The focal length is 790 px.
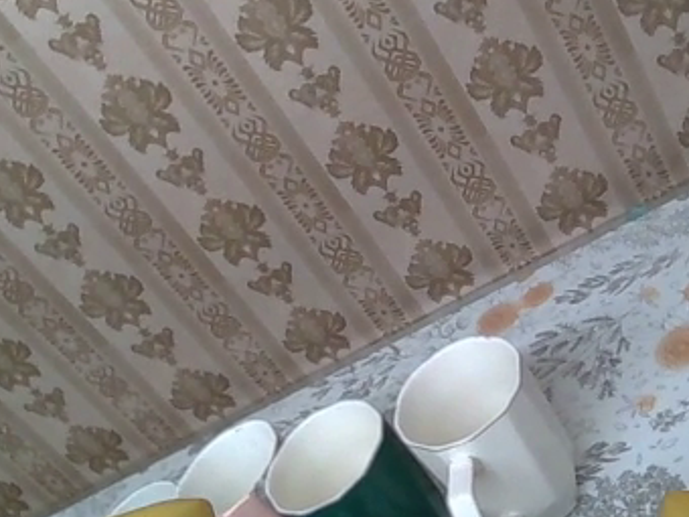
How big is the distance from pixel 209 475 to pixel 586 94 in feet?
1.41

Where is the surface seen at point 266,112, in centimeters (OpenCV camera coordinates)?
(-6.5, -12.4, 68.2)

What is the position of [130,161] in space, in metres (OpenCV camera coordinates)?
(-0.185, -0.085, 0.709)

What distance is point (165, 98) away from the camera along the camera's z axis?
67.8 centimetres

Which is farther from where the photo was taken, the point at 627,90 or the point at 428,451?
the point at 627,90

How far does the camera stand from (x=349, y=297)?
0.77 m

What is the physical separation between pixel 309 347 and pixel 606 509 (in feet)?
1.28

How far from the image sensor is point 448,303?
771 millimetres

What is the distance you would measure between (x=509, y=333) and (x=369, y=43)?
26.6 centimetres

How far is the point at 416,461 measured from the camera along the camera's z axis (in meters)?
0.50

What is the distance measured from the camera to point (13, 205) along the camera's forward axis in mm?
735

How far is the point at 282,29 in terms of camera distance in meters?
0.64

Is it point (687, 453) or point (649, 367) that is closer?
point (687, 453)

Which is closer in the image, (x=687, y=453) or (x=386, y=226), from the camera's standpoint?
(x=687, y=453)

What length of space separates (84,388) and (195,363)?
0.12 meters

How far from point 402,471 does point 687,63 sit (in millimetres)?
425

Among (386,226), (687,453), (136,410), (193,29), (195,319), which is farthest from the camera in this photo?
(136,410)

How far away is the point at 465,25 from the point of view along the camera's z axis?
2.087ft

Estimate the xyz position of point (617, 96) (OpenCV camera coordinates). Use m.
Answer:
(0.236, -0.140, 0.661)

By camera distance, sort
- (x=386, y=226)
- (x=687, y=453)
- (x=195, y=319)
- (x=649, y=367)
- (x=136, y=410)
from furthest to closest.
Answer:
(x=136, y=410) → (x=195, y=319) → (x=386, y=226) → (x=649, y=367) → (x=687, y=453)

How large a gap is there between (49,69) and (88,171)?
9.2 cm

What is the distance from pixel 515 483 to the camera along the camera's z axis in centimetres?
44.4

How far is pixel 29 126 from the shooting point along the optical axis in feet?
2.28
